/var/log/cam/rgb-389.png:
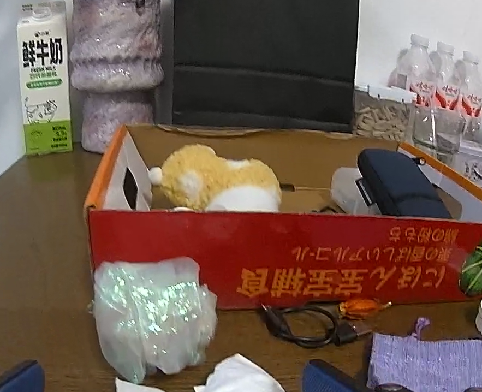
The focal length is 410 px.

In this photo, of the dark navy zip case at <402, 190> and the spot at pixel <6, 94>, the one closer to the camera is the dark navy zip case at <402, 190>.
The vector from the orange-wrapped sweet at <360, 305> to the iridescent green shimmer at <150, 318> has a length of 15.2 centimeters.
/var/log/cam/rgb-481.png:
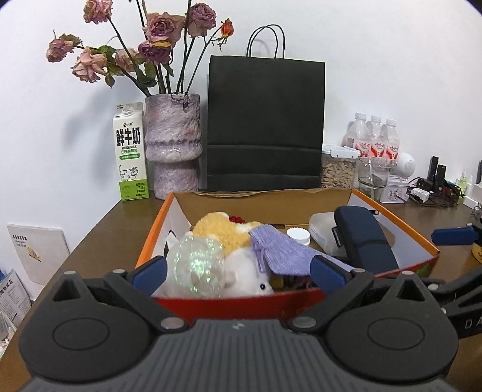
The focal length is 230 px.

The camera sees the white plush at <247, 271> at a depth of 21.9 centimeters.
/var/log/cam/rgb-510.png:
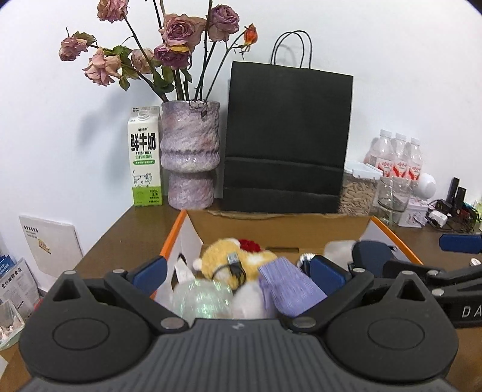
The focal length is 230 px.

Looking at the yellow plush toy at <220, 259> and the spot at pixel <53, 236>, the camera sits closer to the yellow plush toy at <220, 259>.
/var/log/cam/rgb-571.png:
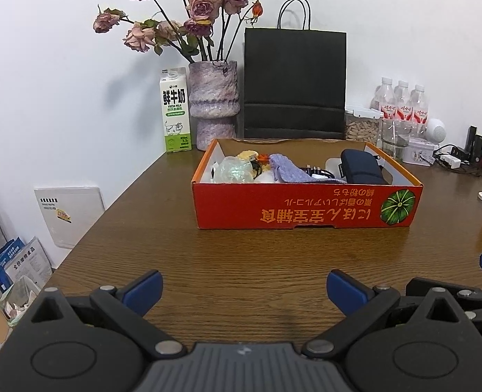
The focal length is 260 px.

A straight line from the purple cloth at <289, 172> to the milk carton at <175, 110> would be 41.7 centimeters long.
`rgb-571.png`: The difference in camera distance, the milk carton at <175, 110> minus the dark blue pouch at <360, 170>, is 28.0 centimeters.
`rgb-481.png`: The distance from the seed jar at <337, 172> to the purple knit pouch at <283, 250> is 34.8 centimeters.
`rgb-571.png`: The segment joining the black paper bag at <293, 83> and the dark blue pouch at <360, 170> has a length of 32.5 centimeters.
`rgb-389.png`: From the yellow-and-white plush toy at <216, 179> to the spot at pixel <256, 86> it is 27.2 centimeters.
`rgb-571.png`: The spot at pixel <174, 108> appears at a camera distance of 66.2 centimeters.
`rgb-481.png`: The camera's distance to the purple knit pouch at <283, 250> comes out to 25.4 centimeters.
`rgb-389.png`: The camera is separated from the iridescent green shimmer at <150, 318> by 17.0 centimeters.
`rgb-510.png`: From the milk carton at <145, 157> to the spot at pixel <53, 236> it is 66.7 centimeters.
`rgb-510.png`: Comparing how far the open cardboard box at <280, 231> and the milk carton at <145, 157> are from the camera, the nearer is the open cardboard box.
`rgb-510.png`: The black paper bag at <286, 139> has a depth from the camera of 44.3 centimeters.
